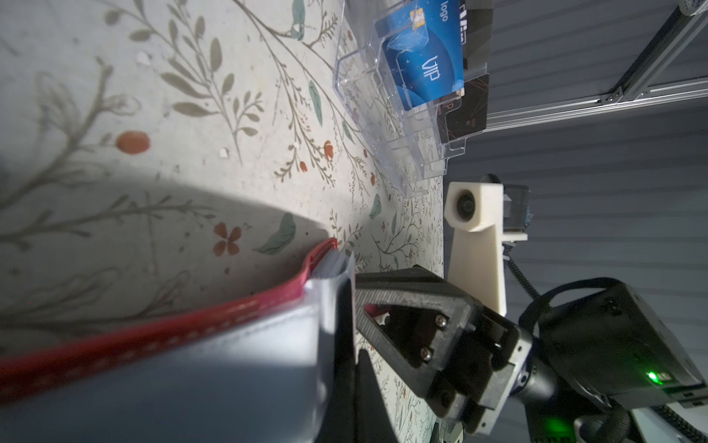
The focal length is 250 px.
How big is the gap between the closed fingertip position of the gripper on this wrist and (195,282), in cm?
6.3

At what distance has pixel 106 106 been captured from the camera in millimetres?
63

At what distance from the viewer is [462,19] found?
18.4 cm

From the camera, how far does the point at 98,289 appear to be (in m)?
0.061

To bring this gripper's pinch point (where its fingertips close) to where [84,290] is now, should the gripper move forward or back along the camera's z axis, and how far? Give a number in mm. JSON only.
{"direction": "back", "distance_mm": 37}

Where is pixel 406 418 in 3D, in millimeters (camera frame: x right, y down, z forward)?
(68, 238, 320)

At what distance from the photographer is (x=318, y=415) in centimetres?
9.0

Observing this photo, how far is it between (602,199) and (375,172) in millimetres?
735

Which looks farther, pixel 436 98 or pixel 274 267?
pixel 436 98

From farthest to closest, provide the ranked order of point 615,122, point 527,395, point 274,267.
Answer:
point 615,122 > point 527,395 > point 274,267

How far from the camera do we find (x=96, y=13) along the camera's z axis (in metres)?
0.061

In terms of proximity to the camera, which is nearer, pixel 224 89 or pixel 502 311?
pixel 224 89

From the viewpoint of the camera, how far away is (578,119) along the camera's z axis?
685 mm

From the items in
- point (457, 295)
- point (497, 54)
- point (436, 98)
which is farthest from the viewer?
point (497, 54)

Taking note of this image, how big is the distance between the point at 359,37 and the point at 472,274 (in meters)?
0.195

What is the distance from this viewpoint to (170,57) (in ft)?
0.250

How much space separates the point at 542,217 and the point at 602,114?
29.7 cm

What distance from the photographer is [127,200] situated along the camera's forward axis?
2.60 inches

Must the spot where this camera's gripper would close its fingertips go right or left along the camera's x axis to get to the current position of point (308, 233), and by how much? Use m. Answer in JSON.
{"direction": "left", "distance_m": 0.025}

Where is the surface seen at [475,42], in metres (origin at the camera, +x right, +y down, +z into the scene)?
(0.099, -0.137, 0.203)

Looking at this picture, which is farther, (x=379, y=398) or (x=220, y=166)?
(x=220, y=166)

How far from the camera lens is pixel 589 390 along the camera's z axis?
0.545 feet

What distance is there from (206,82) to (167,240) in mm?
52

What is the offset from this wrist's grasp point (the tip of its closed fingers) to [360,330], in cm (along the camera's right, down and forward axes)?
(0.4, 0.9, 5.0)

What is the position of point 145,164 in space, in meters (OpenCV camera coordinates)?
(-0.059, -0.015, 0.070)

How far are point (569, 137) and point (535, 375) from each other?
760 mm
